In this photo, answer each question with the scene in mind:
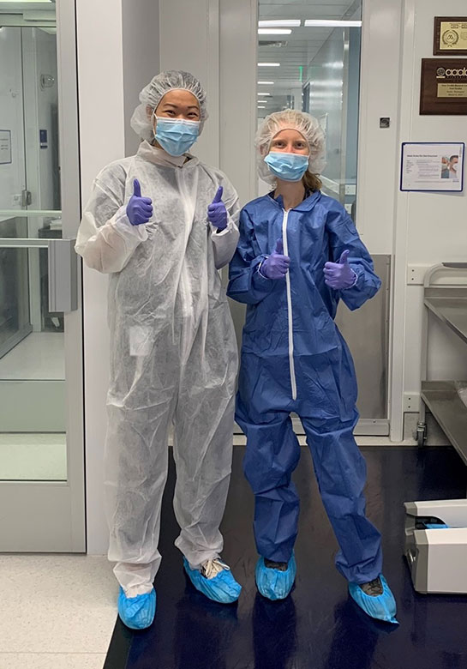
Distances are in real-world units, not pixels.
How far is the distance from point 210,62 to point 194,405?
1.84m

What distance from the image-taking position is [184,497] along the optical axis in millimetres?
2195

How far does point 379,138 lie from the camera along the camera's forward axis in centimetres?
337

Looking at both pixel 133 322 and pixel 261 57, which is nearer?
pixel 133 322

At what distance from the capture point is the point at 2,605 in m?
2.20

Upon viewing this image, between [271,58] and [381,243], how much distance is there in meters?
0.96

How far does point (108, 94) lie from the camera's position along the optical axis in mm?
2260

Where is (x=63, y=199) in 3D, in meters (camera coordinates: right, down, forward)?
(-0.52, -0.42, 2.33)

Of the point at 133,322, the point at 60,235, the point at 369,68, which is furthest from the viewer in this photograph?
the point at 369,68

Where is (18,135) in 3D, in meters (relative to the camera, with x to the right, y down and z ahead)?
(-0.68, -0.63, 2.38)

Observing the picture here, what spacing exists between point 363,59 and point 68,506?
7.40 ft

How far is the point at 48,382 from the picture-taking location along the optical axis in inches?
98.0

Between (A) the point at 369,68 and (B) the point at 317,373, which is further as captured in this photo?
(A) the point at 369,68

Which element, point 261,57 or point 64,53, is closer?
point 64,53

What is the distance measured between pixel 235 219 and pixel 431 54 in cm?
164

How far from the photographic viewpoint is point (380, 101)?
11.0 feet

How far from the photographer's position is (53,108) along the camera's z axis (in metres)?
2.31

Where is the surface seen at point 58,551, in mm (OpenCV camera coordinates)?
(-579, 719, 2496)

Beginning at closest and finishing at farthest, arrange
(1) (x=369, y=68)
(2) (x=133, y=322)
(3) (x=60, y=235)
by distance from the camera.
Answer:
(2) (x=133, y=322) → (3) (x=60, y=235) → (1) (x=369, y=68)

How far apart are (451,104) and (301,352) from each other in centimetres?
174

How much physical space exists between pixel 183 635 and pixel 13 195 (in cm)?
143

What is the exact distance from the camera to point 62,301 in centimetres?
232

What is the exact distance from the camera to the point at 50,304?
2.32 metres
